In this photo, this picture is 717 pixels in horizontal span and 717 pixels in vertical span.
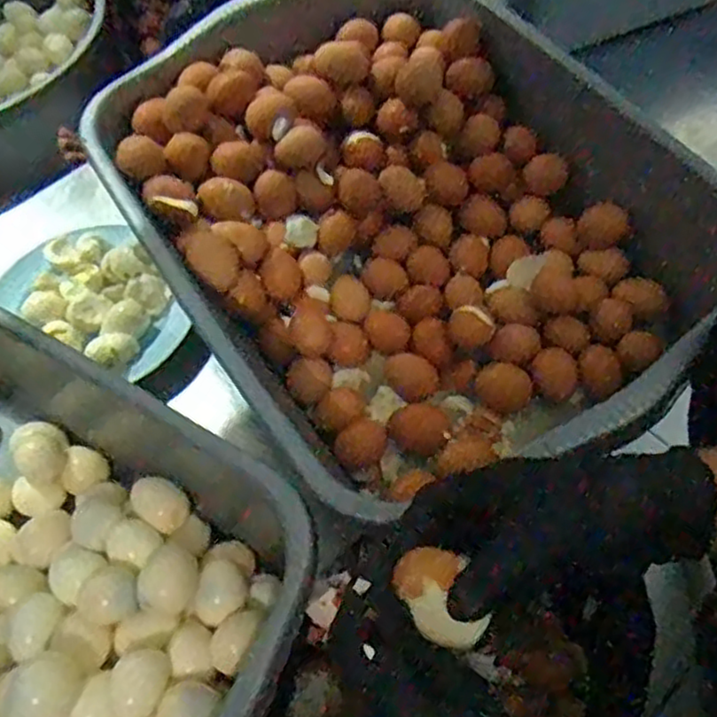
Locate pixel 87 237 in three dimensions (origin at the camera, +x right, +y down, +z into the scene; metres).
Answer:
(-0.291, -0.131, 0.786)

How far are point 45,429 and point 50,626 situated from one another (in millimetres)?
175

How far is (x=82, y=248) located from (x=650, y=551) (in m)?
0.649

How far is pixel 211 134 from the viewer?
74.0 centimetres

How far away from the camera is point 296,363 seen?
67.6cm

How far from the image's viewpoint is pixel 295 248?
0.720 meters

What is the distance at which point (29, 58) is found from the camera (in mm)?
1109

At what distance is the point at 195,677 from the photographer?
0.520m

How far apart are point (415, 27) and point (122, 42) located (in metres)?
0.602

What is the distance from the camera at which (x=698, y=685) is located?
1.112 feet

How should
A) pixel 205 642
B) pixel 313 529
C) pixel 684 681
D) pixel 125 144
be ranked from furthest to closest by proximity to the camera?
1. pixel 125 144
2. pixel 205 642
3. pixel 313 529
4. pixel 684 681

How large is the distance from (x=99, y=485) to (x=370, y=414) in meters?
0.246

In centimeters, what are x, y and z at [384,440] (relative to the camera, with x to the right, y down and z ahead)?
(2.4, 7.5, 64.9)

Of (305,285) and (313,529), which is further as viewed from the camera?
(305,285)

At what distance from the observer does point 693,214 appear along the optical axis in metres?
0.651

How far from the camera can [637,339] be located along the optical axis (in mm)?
657

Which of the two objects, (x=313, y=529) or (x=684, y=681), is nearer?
(x=684, y=681)

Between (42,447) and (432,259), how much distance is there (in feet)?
1.344

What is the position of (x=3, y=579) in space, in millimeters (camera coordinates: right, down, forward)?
(-292, 182, 607)

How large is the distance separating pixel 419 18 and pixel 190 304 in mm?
462

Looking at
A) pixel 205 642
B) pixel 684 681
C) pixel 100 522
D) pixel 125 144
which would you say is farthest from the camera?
pixel 125 144

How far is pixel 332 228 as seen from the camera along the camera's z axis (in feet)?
2.385

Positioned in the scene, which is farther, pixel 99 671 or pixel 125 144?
pixel 125 144
